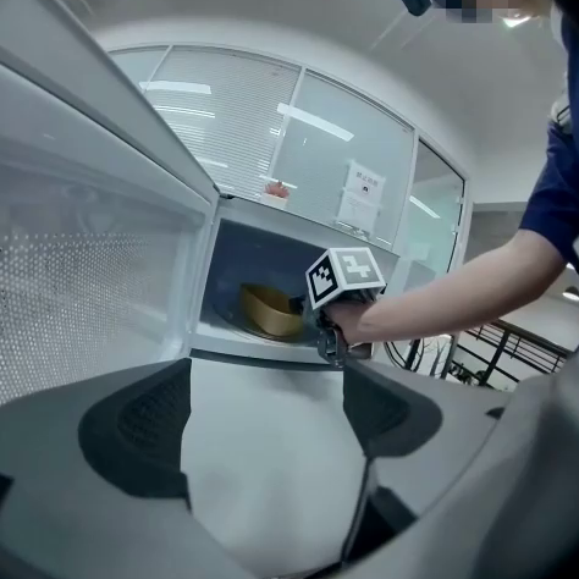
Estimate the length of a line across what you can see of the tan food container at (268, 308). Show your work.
Actual span: about 15.6 cm
Opposite edges: (241, 284), (298, 333)
Span in pixels = sqrt((298 - 241)^2 + (333 - 284)^2) = 75 px
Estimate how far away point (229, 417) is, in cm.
18.7
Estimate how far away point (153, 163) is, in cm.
7.9
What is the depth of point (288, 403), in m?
0.232
